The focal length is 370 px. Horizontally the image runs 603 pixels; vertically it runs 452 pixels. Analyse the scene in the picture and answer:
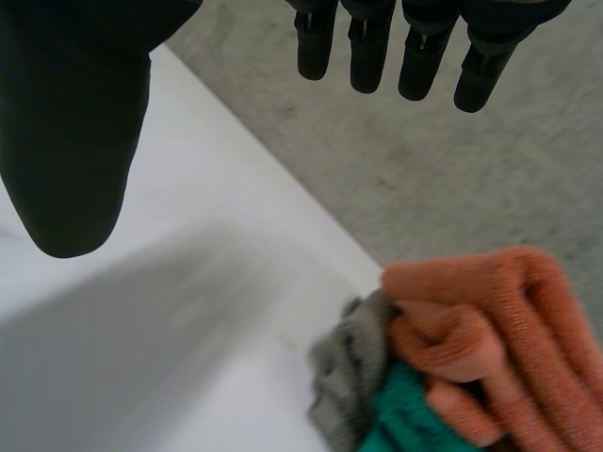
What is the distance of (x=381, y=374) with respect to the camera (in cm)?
25.7

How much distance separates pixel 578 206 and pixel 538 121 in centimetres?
15.0

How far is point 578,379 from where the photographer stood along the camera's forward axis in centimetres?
18.7

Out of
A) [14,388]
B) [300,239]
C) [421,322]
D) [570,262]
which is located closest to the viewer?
[14,388]

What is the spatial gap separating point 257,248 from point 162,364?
7.20 inches

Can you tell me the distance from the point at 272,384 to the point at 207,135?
1.126 ft

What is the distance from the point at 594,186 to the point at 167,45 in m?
0.740

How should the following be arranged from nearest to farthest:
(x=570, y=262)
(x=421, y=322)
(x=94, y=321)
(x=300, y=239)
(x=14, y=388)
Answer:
1. (x=14, y=388)
2. (x=94, y=321)
3. (x=421, y=322)
4. (x=300, y=239)
5. (x=570, y=262)

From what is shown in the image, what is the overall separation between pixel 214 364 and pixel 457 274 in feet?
0.531

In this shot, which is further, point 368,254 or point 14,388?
point 368,254

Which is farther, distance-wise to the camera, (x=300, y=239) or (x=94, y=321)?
(x=300, y=239)

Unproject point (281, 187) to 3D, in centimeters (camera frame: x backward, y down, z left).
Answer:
(-56.7, -5.3, 2.6)

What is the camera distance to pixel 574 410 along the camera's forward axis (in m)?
0.183

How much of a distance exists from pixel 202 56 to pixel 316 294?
1.574ft

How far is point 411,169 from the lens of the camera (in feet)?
2.030

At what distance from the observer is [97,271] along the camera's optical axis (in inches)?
8.46

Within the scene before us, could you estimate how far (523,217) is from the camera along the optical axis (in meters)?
0.600

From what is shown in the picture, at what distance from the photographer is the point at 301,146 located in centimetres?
64.9

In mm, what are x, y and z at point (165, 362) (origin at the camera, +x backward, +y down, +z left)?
(-207, 78, 74)

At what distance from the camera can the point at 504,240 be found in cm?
61.7

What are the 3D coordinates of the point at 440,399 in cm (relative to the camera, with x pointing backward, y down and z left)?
(-21.1, 10.1, -8.1)

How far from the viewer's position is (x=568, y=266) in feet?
1.984

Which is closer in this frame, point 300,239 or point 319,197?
point 300,239
